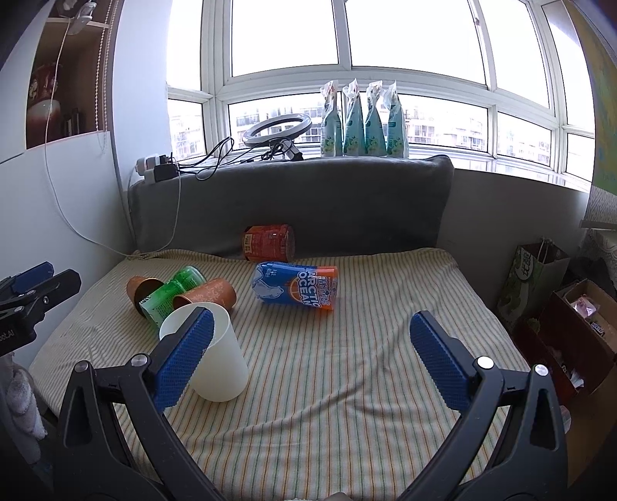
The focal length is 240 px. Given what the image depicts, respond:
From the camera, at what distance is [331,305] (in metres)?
0.324

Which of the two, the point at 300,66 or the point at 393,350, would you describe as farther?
the point at 300,66

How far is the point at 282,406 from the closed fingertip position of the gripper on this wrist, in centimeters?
15.6

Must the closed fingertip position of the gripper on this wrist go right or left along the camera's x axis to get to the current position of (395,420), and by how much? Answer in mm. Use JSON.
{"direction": "right", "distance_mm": 82}

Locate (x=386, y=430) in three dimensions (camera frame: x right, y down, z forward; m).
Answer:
(0.074, 0.178, 0.167)

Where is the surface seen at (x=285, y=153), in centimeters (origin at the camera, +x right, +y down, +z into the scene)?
(-6.0, -22.0, 54.4)

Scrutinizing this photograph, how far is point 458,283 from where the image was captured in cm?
35.4

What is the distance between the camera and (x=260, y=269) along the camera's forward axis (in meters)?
0.354

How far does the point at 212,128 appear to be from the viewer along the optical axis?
3.653ft

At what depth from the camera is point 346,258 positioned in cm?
46.4

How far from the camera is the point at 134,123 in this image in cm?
54.2

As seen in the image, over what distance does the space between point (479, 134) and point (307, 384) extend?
4.976 feet

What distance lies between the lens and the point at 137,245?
0.578 m

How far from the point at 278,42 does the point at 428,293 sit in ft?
4.444

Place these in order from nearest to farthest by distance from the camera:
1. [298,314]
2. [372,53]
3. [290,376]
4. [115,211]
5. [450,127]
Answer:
[290,376], [298,314], [115,211], [372,53], [450,127]

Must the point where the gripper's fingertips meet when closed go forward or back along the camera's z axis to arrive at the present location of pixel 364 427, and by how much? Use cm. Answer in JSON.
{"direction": "forward", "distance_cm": 4.5}

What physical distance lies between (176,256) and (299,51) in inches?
45.84

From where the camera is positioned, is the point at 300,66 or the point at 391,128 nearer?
the point at 391,128

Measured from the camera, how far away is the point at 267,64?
0.997 m

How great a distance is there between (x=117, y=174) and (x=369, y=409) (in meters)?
0.812

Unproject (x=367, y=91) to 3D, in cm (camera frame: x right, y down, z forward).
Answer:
(16.3, -43.8, 56.3)

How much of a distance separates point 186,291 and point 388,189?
42.2 cm

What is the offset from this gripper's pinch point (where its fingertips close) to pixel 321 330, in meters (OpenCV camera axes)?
(0.014, 0.081, 0.179)

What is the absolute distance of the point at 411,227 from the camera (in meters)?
0.497

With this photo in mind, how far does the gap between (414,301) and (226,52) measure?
1.444 metres

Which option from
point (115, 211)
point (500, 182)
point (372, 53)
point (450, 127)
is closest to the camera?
point (500, 182)

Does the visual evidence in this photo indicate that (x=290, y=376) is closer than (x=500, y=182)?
Yes
